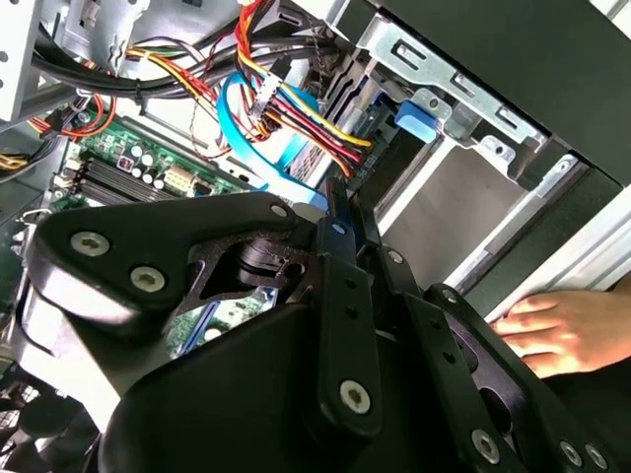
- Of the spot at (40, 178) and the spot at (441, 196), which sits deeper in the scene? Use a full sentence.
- Between the spot at (441, 196) and the spot at (40, 178), the one that lies farther from the camera is the spot at (40, 178).
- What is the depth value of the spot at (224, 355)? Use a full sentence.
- Along the camera's viewing axis, the spot at (224, 355) is 7.0 cm out.
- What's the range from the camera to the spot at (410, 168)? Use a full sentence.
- From the viewpoint of this photo, the spot at (410, 168) is 17.1 cm away.
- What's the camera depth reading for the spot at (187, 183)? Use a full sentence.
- The spot at (187, 183) has a depth from the camera of 31.0 cm.
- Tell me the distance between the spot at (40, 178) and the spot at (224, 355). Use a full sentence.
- The actual distance between the spot at (40, 178) and the spot at (224, 355) is close to 33.5 cm.
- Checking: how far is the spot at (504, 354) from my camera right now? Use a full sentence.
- Along the camera's viewing axis, the spot at (504, 354) is 10.5 cm out.
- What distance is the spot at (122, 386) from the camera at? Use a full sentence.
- Looking through the camera, the spot at (122, 386) is about 6.3 cm away.
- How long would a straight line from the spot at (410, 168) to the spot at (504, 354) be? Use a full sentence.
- The segment joining the spot at (410, 168) and the spot at (504, 354) has a length of 9.1 cm.
